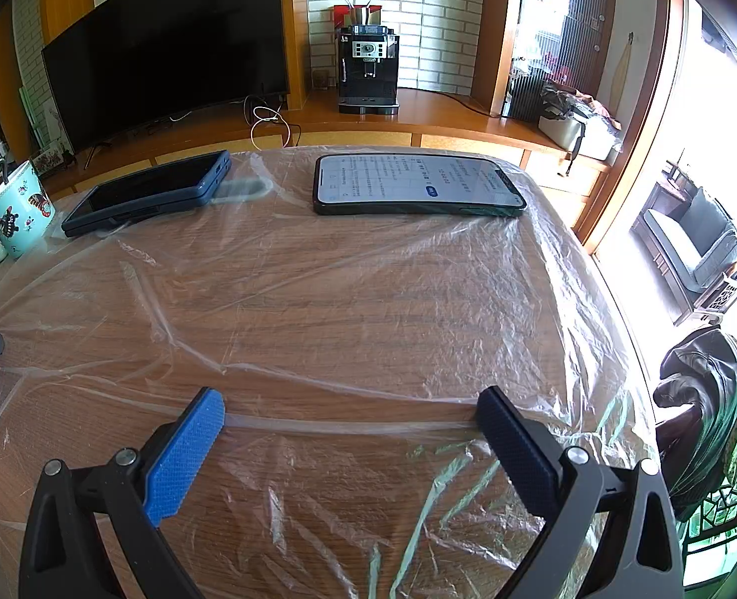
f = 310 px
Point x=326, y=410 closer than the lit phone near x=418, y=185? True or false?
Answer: True
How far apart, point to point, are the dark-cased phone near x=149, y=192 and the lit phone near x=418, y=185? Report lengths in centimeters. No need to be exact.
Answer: approx 19cm
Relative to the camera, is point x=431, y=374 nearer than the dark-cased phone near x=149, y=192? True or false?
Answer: True
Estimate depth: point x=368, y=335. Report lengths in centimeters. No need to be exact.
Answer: Looks like 13cm.
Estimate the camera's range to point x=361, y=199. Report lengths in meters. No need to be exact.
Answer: Somewhere near 0.18m.
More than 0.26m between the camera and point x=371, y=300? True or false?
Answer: False
